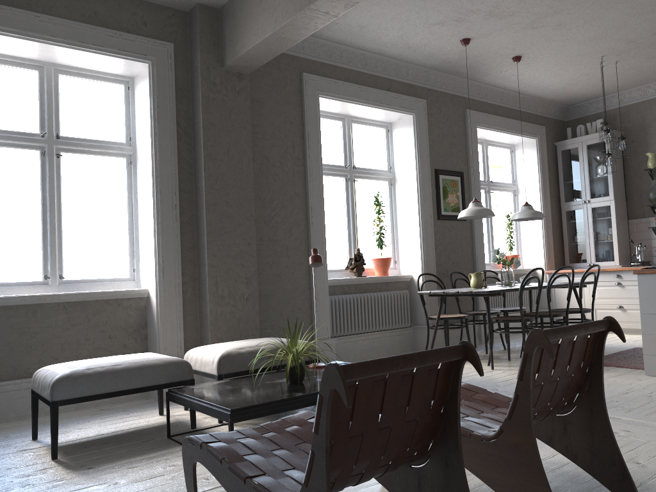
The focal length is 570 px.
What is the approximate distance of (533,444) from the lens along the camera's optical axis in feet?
6.27

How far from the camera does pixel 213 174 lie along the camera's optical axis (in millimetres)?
4791

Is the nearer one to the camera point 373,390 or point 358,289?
point 373,390

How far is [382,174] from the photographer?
22.3 ft

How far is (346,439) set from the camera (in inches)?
59.1

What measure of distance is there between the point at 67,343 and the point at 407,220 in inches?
151

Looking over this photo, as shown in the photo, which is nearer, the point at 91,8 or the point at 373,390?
the point at 373,390

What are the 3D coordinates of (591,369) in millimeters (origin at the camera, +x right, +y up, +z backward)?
(953, -494, -2260)

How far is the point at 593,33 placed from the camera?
588 centimetres

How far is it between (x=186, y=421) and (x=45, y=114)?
107 inches

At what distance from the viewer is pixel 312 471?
56.1 inches

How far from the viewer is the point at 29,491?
2639mm

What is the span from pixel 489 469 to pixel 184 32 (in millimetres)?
4387

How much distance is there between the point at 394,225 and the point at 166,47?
3.26 meters

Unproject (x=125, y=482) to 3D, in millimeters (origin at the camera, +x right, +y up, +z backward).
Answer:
(-1081, -1123, -2699)

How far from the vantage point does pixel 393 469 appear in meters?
1.72

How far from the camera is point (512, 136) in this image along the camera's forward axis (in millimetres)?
7984

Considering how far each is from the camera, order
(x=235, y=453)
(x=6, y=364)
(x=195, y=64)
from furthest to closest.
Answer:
(x=195, y=64) → (x=6, y=364) → (x=235, y=453)

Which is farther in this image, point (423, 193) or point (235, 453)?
point (423, 193)

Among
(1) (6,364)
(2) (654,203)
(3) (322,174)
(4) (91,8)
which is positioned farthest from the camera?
(2) (654,203)

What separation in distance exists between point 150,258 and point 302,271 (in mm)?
1454

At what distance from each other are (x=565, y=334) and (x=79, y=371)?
8.73 feet

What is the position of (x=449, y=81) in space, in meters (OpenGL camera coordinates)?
(1.20, 2.04, -7.02)
